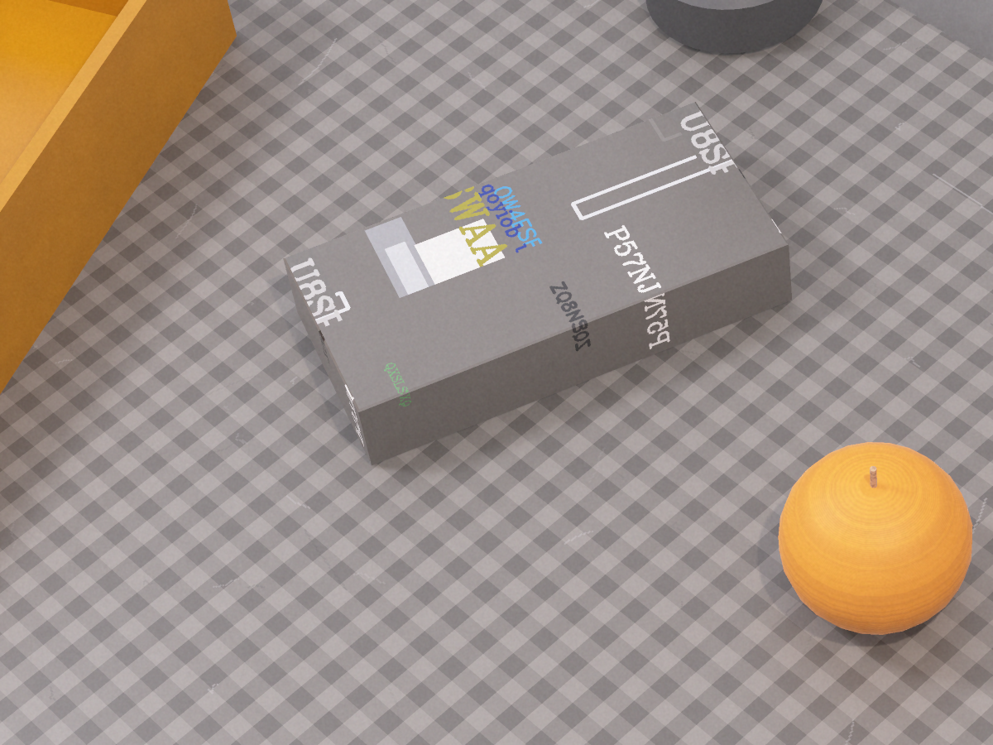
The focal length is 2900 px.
> If I'm looking through this camera, how far away is the box located at column 538, row 281?
a: 246.9cm b: 515.1cm c: 118.3cm d: 1074.9cm
c
> Say the depth of pixel column 622, row 263.
a: 256.9cm b: 118.4cm
b
> Estimate, in the real 3D scene, the distance from the box located at column 538, row 281 to pixel column 622, row 263.
a: 3.5cm b: 2.5cm c: 7.2cm d: 5.0cm
a
